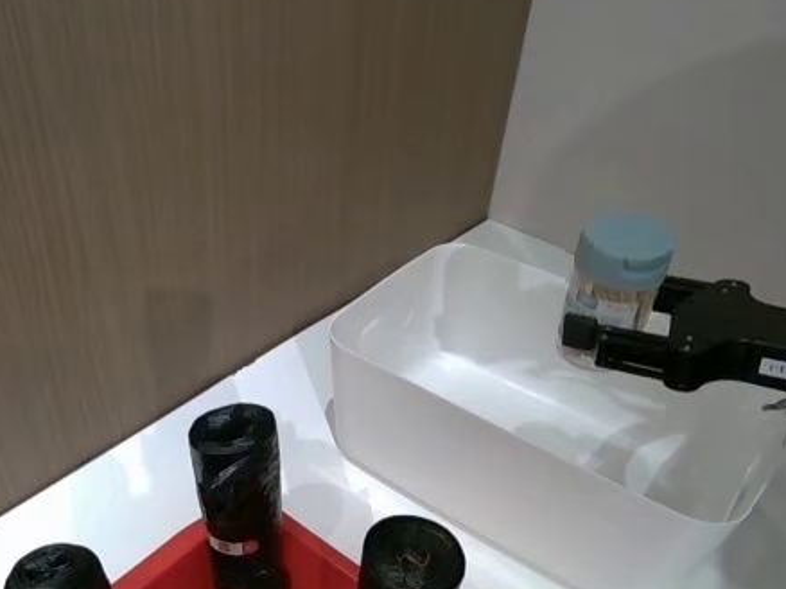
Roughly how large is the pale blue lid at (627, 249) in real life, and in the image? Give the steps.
Real span ≈ 4.9 cm
Edges: (580, 236), (669, 262)
Span in the image = √((669 − 580)² + (262 − 236)²) = 93 px
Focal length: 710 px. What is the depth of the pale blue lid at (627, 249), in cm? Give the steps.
Distance from the camera = focal length × real span / span in the image = 710 × 4.9 / 93 = 37.4 cm
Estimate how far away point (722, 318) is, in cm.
37.8
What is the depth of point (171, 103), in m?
0.477
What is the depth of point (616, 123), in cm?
74.3
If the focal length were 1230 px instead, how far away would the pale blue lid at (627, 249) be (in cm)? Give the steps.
Distance from the camera = focal length × real span / span in the image = 1230 × 4.9 / 93 = 64.8 cm
